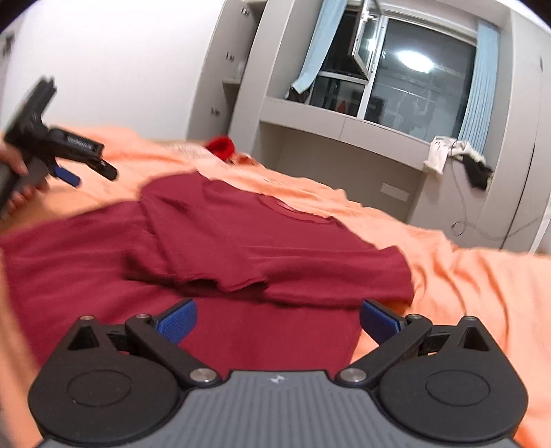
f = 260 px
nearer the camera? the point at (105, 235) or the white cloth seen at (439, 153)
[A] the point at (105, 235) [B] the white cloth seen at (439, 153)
A
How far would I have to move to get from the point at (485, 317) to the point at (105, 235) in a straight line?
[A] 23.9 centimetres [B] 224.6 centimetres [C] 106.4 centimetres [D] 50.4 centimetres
D
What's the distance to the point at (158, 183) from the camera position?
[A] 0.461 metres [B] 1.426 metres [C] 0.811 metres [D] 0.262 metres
A
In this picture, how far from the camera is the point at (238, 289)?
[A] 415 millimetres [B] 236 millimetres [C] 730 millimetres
B
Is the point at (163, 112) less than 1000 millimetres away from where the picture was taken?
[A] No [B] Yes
A
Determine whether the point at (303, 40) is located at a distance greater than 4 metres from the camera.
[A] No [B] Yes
A
